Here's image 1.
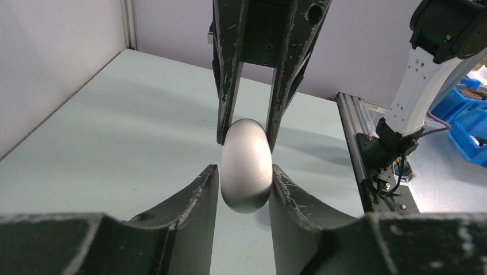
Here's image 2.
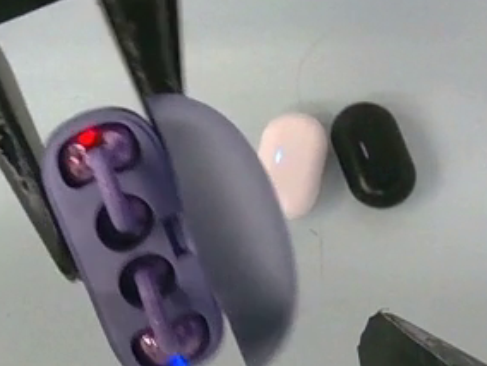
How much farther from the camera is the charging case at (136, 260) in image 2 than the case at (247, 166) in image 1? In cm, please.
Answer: 4.9
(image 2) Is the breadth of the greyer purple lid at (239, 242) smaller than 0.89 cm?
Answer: Nope.
